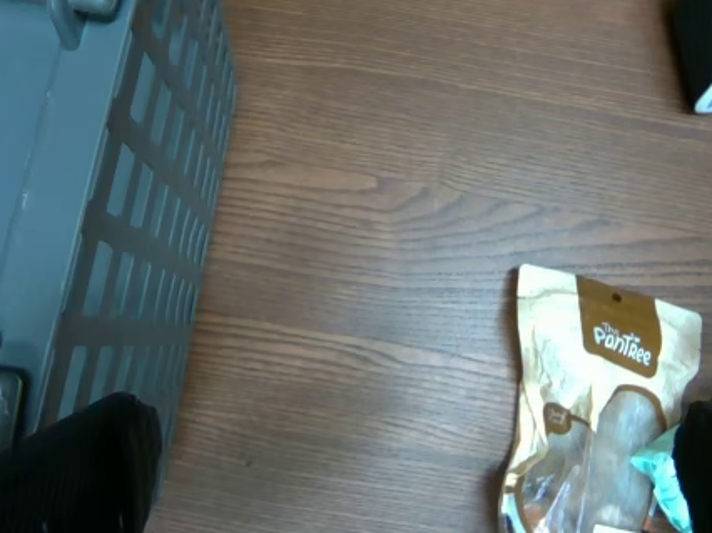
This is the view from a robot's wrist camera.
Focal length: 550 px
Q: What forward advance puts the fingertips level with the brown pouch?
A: 231 millimeters or so.
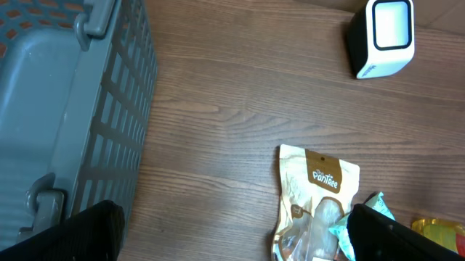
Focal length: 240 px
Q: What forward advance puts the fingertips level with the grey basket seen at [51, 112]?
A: 281 millimeters or so.
